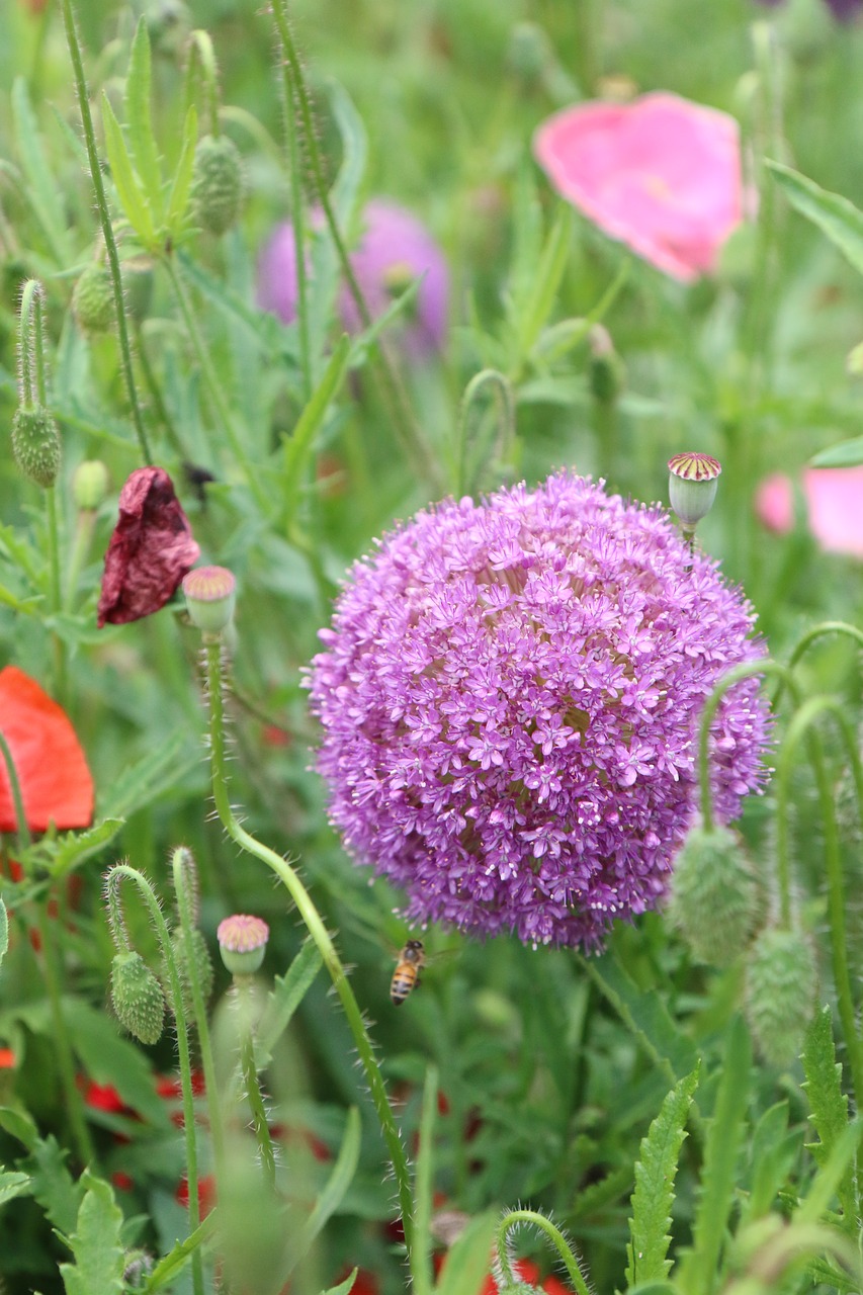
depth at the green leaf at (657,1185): 0.41 metres
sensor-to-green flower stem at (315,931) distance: 0.42 metres
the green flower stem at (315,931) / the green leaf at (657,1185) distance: 0.08 metres
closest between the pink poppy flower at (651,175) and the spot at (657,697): The spot at (657,697)
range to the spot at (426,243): 0.77 metres
